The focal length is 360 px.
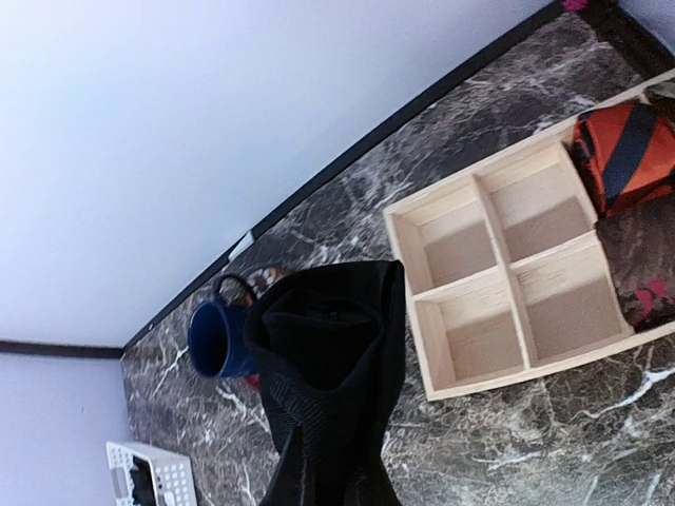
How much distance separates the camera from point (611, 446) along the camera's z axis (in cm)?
19.0

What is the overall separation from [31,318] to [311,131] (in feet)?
2.264

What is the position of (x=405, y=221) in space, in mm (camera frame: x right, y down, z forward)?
(67, -28, 307)

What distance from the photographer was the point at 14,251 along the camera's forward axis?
390mm

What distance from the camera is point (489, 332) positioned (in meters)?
0.273

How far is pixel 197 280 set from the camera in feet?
1.967

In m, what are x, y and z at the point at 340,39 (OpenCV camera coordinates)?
(0.011, -0.195, 0.289)

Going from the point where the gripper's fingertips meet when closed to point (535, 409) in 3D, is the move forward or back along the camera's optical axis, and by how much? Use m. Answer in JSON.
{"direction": "forward", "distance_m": 0.145}

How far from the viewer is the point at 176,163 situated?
1.213 ft

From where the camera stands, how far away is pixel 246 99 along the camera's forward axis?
1.062ft

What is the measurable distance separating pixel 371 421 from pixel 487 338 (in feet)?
0.761

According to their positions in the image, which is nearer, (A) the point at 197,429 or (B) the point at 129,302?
(A) the point at 197,429

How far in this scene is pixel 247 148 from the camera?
1.251 ft

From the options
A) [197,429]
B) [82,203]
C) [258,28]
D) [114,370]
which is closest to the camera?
[258,28]

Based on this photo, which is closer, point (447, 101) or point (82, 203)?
point (447, 101)

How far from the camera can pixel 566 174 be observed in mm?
245

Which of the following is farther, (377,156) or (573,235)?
(377,156)

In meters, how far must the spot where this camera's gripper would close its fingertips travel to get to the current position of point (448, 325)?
0.230

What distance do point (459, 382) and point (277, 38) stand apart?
0.326 meters

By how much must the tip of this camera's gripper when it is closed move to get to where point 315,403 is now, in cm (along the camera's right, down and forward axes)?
(-0.3, -2.0, -2.0)

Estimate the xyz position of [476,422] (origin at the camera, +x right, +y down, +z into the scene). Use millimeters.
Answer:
(127, 143, 268)

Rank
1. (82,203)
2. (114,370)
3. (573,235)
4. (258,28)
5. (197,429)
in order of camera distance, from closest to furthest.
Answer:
(573,235), (258,28), (82,203), (197,429), (114,370)

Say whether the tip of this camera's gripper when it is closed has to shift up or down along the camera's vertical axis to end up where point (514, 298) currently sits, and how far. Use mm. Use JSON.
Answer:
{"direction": "up", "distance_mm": 22}

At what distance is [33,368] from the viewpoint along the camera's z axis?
0.663m

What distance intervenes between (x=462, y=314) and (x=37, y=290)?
0.662 metres

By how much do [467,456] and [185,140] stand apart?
408 mm

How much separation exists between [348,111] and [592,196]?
0.259m
